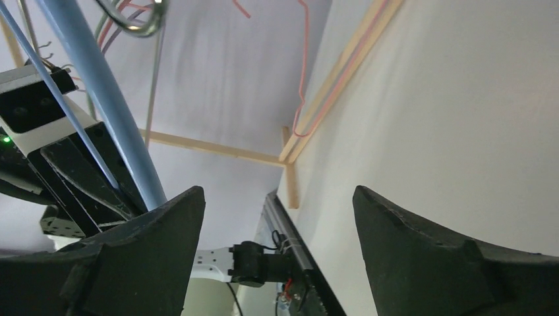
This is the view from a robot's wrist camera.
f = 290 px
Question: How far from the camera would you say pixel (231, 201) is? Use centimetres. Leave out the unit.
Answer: 93.4

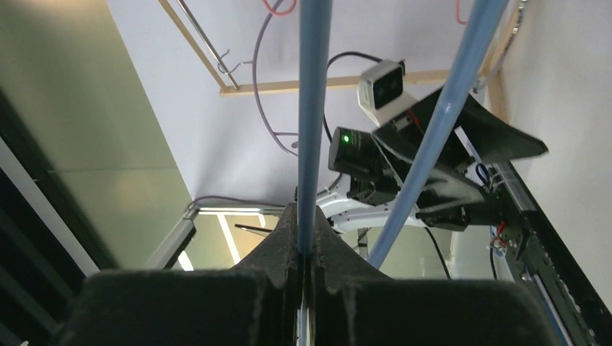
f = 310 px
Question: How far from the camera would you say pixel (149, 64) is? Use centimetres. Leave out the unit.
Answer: 90.4

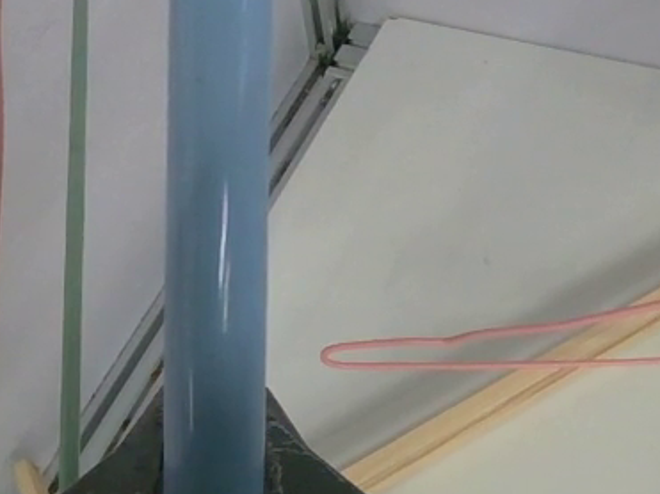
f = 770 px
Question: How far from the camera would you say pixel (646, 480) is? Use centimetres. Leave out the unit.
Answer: 49.0

